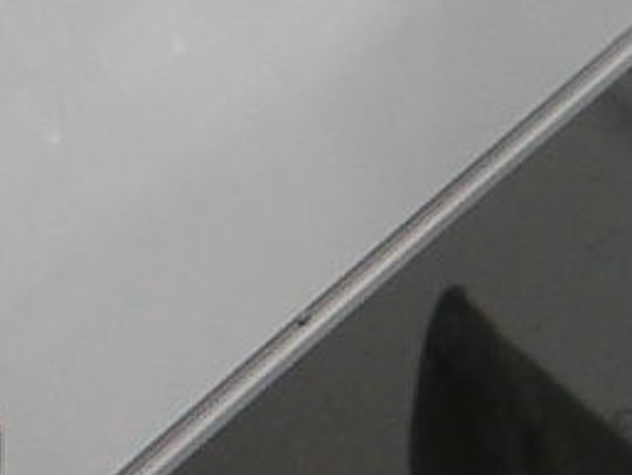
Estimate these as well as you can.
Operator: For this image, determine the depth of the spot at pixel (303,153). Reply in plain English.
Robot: 16.9 in.
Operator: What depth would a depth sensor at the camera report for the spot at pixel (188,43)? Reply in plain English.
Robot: 14.8 in or so.
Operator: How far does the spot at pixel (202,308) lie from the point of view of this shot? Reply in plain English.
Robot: Depth: 16.9 in.
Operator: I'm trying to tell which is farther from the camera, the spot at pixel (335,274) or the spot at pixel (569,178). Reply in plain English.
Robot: I think the spot at pixel (569,178).
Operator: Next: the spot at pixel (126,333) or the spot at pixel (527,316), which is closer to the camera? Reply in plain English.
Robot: The spot at pixel (126,333) is closer to the camera.
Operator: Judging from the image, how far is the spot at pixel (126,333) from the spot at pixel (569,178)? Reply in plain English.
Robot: They're about 36.5 in apart.
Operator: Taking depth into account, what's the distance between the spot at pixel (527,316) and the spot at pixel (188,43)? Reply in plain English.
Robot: My estimate is 35.0 in.
